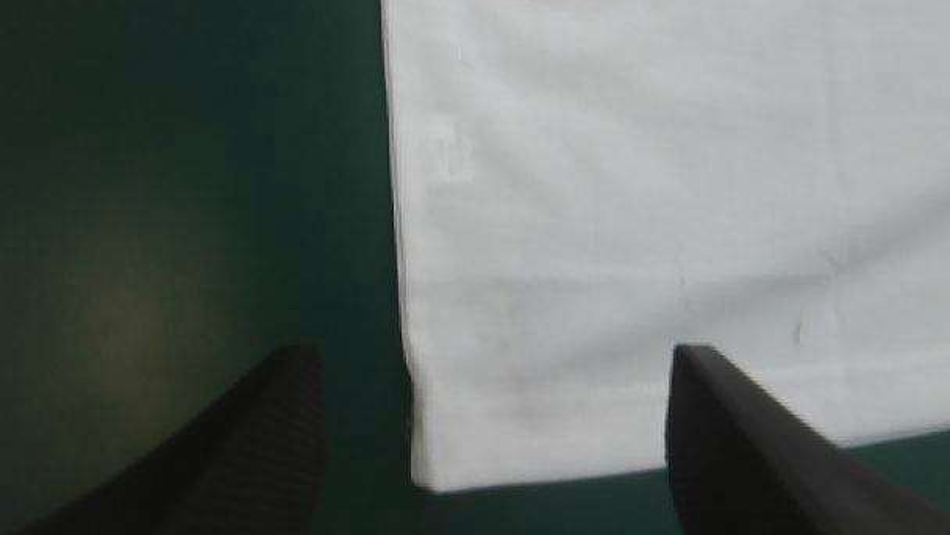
How far from the camera would you say the T-shirt at (672,141) is (inches)? No need to be exact. -> around 9 inches
how much to nudge the hand left or right for the T-shirt at (672,141)
Report lengths in inches. No need to be exact. -> right 2 inches
